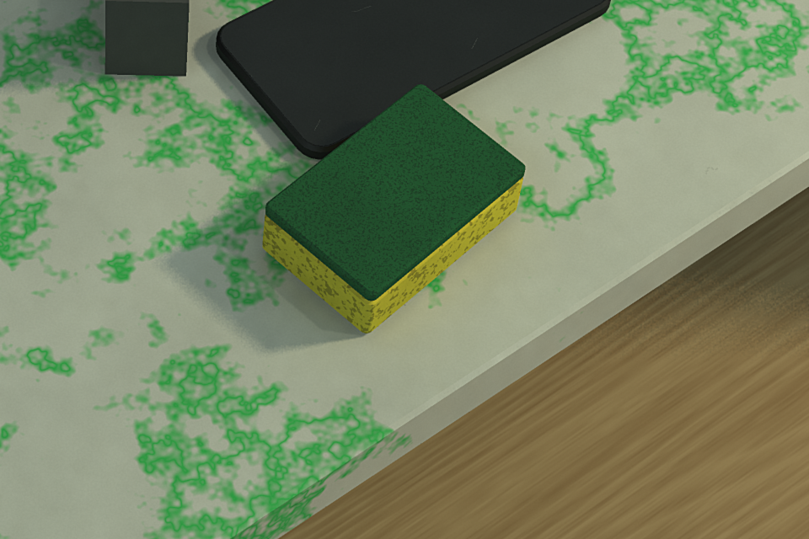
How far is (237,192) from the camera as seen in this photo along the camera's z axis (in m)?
1.050

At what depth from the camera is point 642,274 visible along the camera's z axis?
41.56 inches

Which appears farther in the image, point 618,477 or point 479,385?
point 618,477

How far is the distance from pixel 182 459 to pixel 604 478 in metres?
0.818

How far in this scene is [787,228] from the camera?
1.897 meters

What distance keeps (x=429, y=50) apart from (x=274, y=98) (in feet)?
0.228

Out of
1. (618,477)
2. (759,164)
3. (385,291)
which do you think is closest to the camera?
(385,291)

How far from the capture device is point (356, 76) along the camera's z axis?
1.078 metres

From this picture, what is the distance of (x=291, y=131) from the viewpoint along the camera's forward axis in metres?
1.060

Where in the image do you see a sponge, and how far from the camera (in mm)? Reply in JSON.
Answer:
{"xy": [392, 207], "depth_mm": 1016}

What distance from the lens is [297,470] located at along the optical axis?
0.980 m

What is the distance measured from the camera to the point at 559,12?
1.108 m

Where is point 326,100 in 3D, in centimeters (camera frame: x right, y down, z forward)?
(-3.2, -6.8, 106.9)

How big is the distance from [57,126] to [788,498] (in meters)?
0.840

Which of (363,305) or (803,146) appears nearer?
(363,305)

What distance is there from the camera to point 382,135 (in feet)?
3.397

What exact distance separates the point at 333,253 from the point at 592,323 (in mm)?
119

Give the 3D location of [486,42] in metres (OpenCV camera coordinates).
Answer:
(0.034, -0.094, 1.095)
